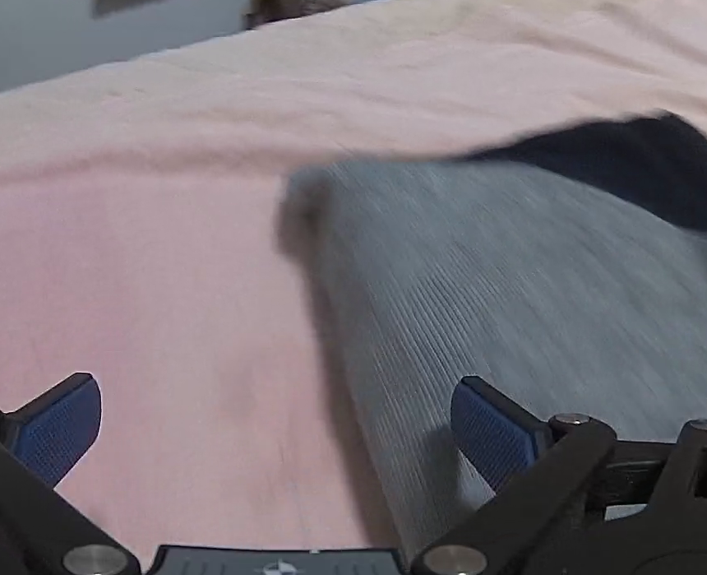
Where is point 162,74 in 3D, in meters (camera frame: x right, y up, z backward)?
(-0.182, 0.206, -0.549)

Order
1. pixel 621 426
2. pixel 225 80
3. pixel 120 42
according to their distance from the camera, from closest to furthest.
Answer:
pixel 621 426 → pixel 225 80 → pixel 120 42

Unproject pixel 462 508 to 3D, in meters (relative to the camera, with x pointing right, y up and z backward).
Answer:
(0.029, -0.057, -0.150)

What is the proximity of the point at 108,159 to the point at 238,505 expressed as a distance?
288 mm

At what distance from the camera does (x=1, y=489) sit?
68mm

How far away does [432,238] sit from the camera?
0.718 feet

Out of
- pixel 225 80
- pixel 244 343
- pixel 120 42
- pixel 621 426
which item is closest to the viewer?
pixel 621 426

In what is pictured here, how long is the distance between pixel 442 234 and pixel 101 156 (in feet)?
0.929

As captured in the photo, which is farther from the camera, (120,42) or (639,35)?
(120,42)

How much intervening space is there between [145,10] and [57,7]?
0.210 m

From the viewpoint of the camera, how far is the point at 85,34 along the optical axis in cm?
122.6

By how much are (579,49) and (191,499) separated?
481mm

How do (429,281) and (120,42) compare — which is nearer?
(429,281)

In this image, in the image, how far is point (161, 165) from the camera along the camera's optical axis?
1.256 feet

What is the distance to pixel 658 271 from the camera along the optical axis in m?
0.224

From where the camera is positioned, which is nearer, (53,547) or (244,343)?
(53,547)

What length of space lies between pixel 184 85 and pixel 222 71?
4.1cm

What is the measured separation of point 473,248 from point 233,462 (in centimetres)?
11.5

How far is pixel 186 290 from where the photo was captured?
291 mm

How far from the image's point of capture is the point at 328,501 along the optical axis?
0.652 ft

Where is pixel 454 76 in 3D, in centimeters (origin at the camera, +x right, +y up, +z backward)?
(8.3, 16.5, -46.3)

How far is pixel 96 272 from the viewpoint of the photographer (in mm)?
308

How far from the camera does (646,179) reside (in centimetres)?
26.2
